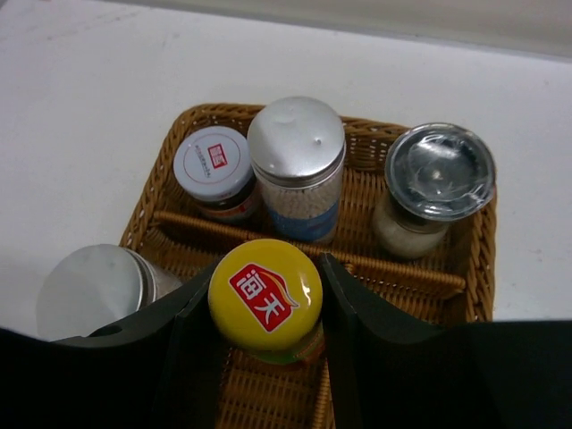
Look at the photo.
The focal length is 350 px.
Distance of the spot at (427, 72) from the lens? Roughly is fine. 41cm
Estimate the camera's range to the spot at (75, 132). Roughly is fine. 42cm
Checking: how far is the spot at (422, 162) from my camera right now? Roughly is fine. 21cm
